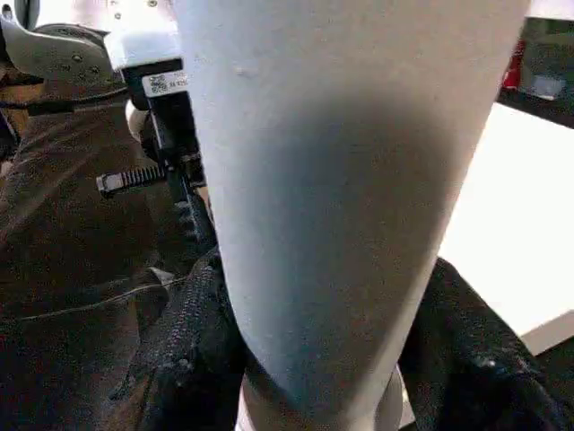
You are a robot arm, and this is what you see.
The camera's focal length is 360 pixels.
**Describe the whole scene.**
A large, smooth, pale tapered piece fills the middle of the view, with dark gripper fingers on either side near its lower end. Metal and black mechanical parts are at the upper left, above dark brownish fabric. A flat white panel is on the right, with some blurry clutter behind it.

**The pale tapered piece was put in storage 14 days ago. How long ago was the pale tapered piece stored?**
14 days ago

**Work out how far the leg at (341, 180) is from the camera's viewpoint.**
48 mm

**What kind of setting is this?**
A cluttered indoor space

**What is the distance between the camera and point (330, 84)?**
42 mm

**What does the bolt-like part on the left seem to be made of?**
It seems to be made of metal.

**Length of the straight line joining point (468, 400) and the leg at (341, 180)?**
49 mm

